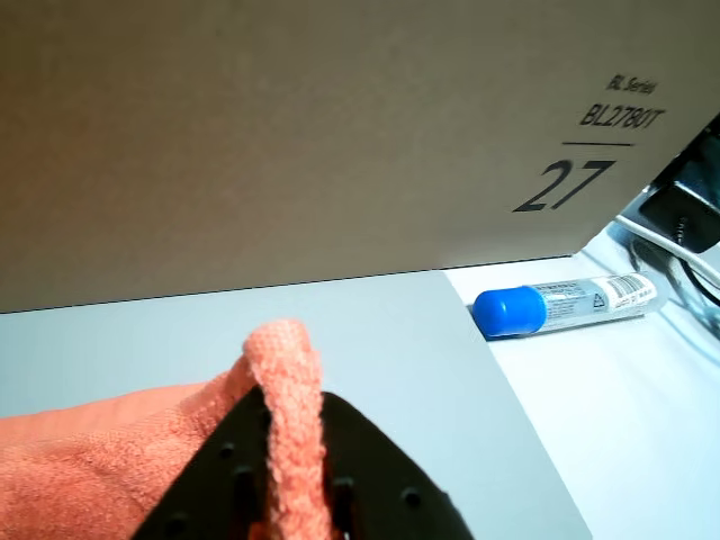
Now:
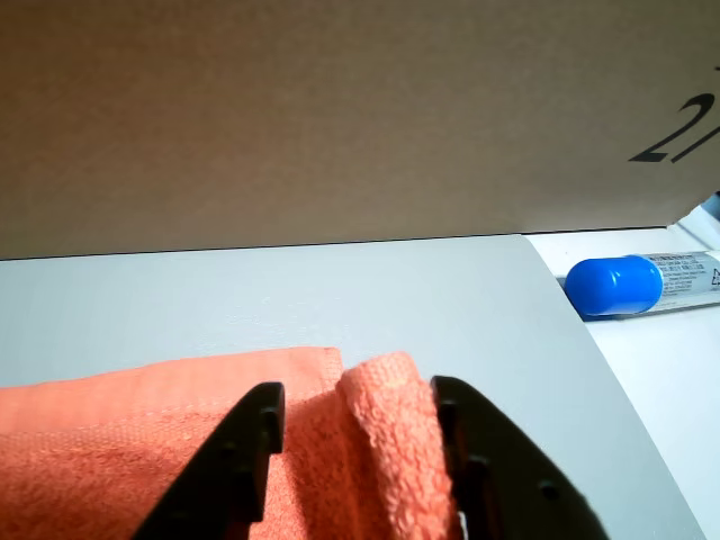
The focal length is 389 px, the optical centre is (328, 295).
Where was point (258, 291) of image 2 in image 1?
[216, 329]
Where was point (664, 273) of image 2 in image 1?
[547, 300]
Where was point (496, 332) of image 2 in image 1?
[413, 353]
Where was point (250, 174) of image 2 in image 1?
[203, 241]
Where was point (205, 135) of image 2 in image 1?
[165, 219]
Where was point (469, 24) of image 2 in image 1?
[352, 139]
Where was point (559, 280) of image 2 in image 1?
[468, 307]
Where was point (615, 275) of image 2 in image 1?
[505, 303]
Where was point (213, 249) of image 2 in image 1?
[178, 295]
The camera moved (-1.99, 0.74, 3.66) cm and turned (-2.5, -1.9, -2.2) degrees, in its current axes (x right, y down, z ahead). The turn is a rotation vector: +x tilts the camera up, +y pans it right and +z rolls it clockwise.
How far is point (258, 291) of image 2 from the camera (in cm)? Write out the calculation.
In image 1: (216, 329)
Lens distortion: small
Without the rotation = (216, 329) rotated by (2.5, 1.9, 2.2) degrees = (229, 308)
Parallax in x = 229 - 258 = -29 px
Pixels from centre = 229 - 328 = -99 px
Depth = (focal length · move right - pixels from centre · move ahead) / parallax = (389 · (-1.99) - (-99) · 3.66) / (-29) = (-774.11 - (-362.34)) / (-29) = -411.77 / (-29) = 14.2 cm
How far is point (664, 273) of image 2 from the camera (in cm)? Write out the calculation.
In image 1: (547, 300)
Lens distortion: small
Without the rotation = (547, 300) rotated by (2.5, 1.9, 2.2) degrees = (564, 292)
Parallax in x = 564 - 664 = -100 px
Pixels from centre = 564 - 328 = 236 px
Depth = (focal length · move right - pixels from centre · move ahead) / parallax = (389 · (-1.99) - 236 · 3.66) / (-100) = (-774.11 - 863.76) / (-100) = -1637.87 / (-100) = 16.4 cm
